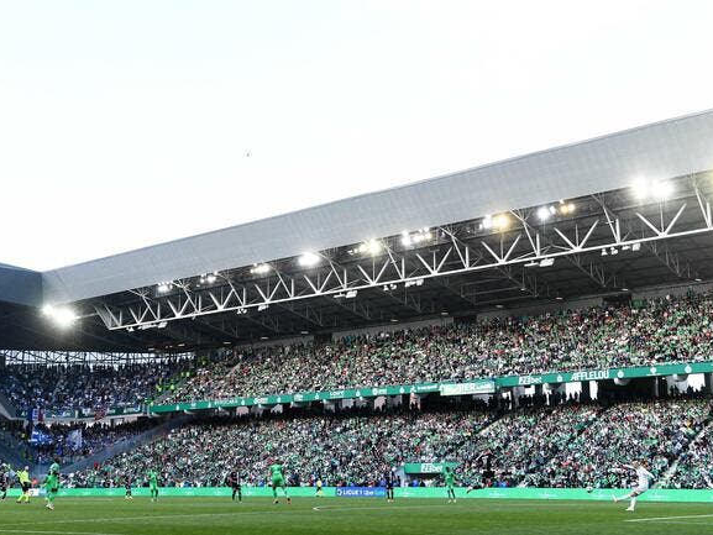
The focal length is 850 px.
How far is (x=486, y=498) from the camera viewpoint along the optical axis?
42.3 m

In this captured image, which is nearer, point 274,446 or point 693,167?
point 693,167

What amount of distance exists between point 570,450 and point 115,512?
85.4 feet

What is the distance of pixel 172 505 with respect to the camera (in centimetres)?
3704

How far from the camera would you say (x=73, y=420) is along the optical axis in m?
79.0

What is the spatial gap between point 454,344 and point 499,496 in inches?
666

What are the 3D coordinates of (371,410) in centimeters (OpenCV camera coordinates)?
(109, 1056, 6269)

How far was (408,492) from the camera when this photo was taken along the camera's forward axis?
48498mm

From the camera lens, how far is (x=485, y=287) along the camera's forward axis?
58.3 m

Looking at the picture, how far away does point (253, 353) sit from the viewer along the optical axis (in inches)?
2955

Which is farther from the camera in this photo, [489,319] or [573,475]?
[489,319]

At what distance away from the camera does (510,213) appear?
146ft

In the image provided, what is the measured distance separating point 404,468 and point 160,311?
76.1 ft

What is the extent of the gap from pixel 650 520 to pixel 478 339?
38.1 metres

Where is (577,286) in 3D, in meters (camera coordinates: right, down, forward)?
(14.77, 1.24, 56.80)

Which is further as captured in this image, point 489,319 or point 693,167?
point 489,319

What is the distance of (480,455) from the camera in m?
50.1

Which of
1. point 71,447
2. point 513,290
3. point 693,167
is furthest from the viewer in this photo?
point 71,447

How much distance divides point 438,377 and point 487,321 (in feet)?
22.7

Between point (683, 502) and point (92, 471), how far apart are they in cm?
4611

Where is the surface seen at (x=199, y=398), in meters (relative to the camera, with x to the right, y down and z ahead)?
(-12.77, 10.66, 69.26)

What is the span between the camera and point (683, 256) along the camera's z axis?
50048 mm

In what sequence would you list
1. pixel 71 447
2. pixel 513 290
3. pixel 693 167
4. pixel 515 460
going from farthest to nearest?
pixel 71 447 > pixel 513 290 > pixel 515 460 > pixel 693 167
